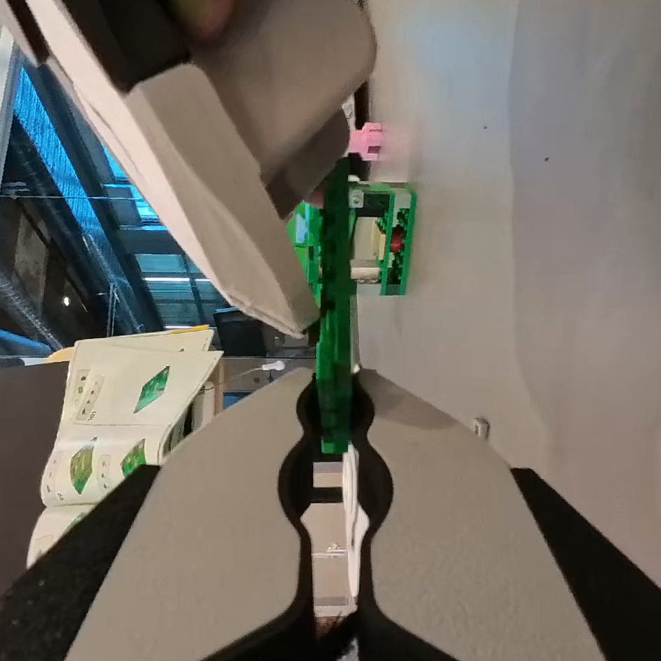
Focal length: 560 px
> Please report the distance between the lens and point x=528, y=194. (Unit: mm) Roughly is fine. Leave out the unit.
196
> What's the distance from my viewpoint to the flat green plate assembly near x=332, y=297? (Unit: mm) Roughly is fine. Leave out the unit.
123
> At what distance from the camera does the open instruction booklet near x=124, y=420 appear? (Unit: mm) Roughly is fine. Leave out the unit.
565
